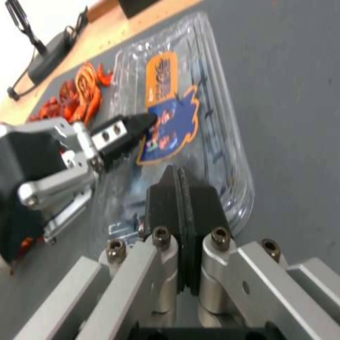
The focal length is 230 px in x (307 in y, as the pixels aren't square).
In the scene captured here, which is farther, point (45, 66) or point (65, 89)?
point (45, 66)

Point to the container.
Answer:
(185, 123)

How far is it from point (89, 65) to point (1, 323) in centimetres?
28.3

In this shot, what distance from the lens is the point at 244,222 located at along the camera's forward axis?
15.0cm

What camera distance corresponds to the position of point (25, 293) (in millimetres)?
218

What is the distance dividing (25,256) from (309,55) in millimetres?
314

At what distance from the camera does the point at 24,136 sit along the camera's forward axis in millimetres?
129

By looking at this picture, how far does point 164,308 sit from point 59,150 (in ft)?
0.33

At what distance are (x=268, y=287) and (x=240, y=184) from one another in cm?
9.7

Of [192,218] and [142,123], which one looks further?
[142,123]

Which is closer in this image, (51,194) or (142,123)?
(51,194)

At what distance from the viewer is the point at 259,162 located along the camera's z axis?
166mm

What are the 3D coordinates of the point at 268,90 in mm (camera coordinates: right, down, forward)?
(81, -49, 195)

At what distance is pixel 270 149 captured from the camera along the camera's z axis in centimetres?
16.7

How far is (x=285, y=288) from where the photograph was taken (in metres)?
0.07

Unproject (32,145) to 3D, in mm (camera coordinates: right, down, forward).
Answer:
(-81, -11, 131)

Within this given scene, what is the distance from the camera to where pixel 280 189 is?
5.92 inches

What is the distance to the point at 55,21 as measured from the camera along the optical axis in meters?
0.70
